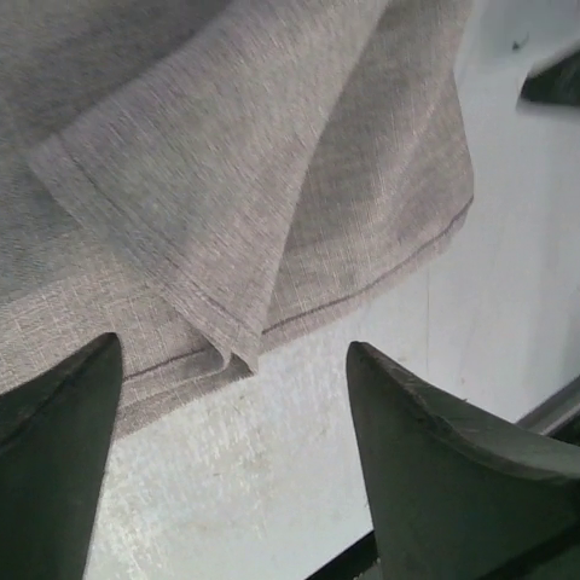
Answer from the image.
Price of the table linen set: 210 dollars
### How far does the hand have to reach forward to get level with the napkin at <207, 242>? (in inches)
Still 1.7 inches.

### Which direction and how far sideways to align the fingertips with the napkin at <207, 242>? (in inches)
Probably 0.3 inches left.

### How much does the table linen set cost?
The table linen set costs 210 dollars.

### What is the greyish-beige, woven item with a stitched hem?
A piece of cloth

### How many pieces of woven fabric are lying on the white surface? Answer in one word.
One

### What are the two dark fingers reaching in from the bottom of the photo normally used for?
They are used for gripping and picking up objects.

